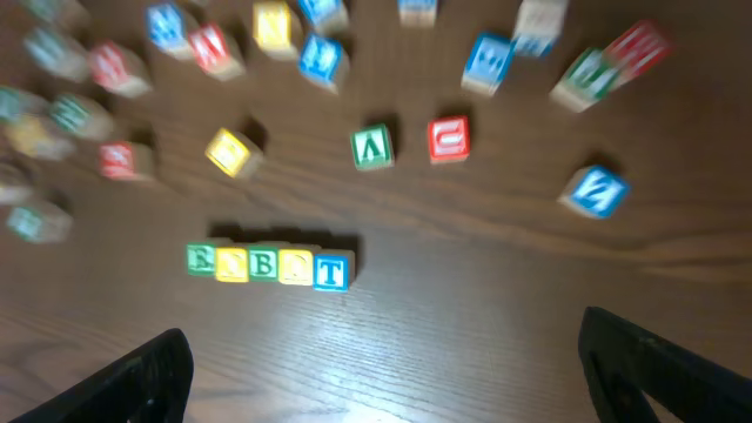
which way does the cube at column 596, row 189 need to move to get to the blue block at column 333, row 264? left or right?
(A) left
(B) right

(A)

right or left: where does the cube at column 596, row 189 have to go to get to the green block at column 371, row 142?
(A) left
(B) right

(A)

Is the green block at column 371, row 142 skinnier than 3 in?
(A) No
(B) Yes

(B)

